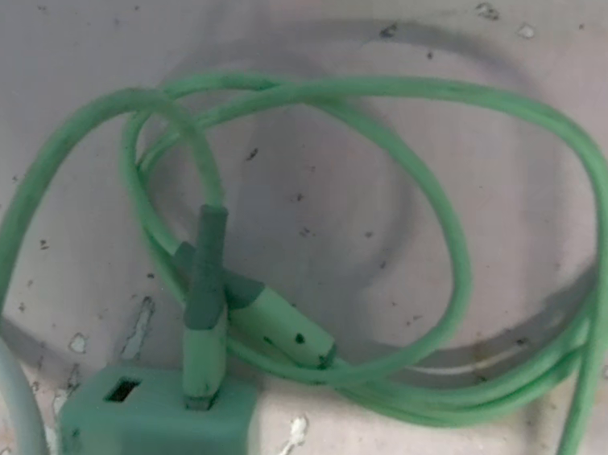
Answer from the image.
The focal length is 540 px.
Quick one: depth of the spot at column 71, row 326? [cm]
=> About 13.3 cm.
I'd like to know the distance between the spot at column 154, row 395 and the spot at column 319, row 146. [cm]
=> About 6.3 cm.
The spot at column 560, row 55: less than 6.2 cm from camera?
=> No.
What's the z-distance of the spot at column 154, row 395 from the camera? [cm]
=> About 11.5 cm.
